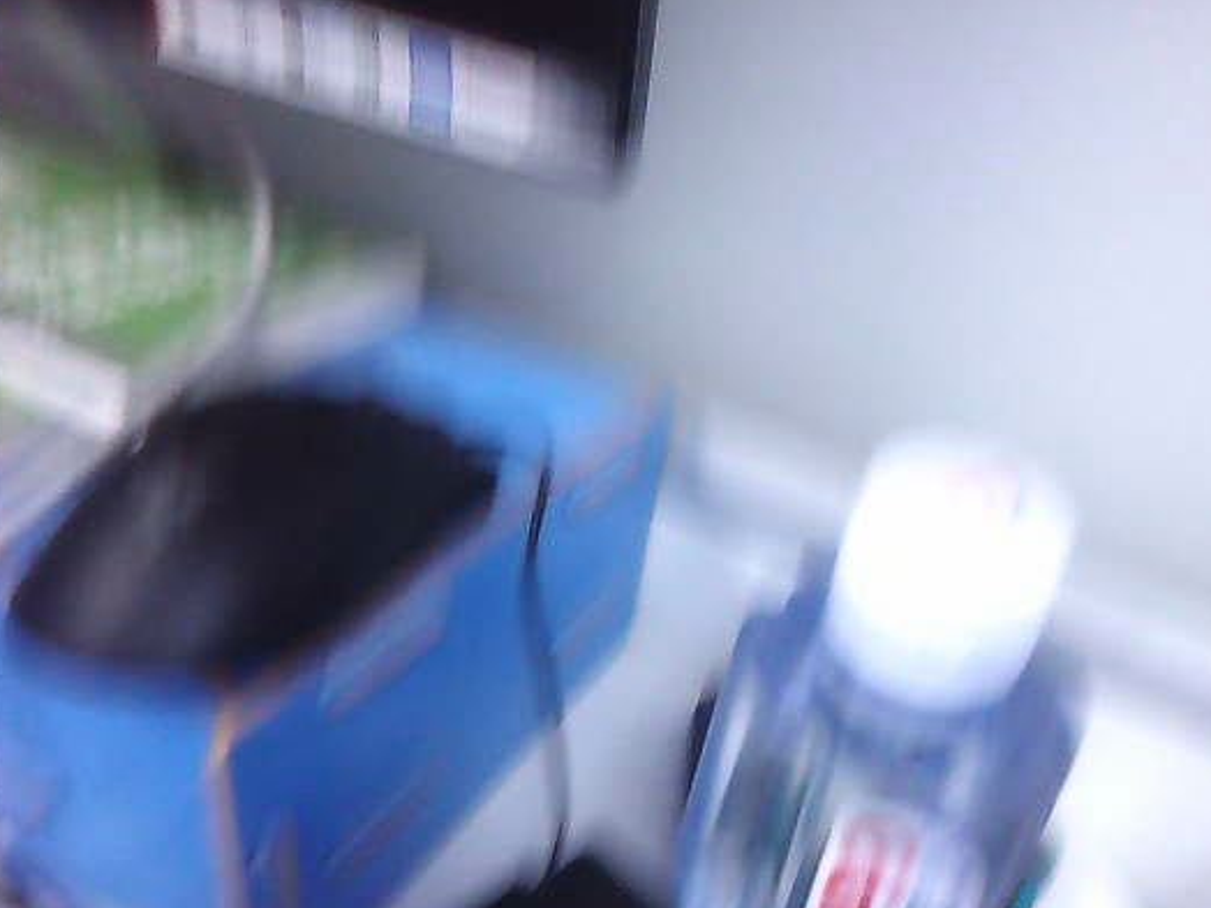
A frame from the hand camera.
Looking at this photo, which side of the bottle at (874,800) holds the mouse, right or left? left
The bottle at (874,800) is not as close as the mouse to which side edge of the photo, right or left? left
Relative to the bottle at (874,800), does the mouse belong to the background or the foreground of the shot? the background
